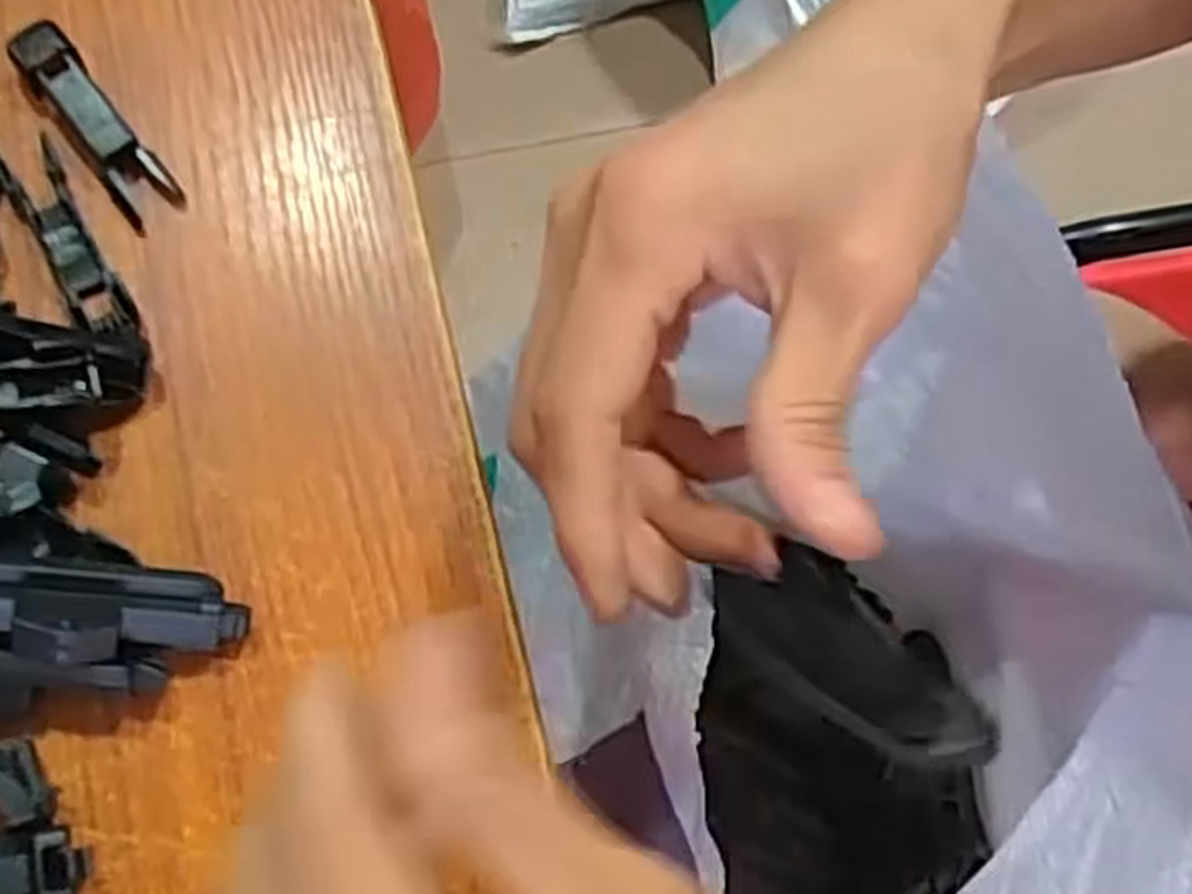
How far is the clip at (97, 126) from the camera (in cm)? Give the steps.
Endpoints: (35, 20), (176, 206)
Real span: about 5.6 cm
Span in pixels = sqrt((176 - 35)^2 + (206 - 20)^2) = 233 px
Focal length: about 1150 px
Depth = focal length * real span / span in pixels = 1150 * 5.6 / 233 = 27.6 cm
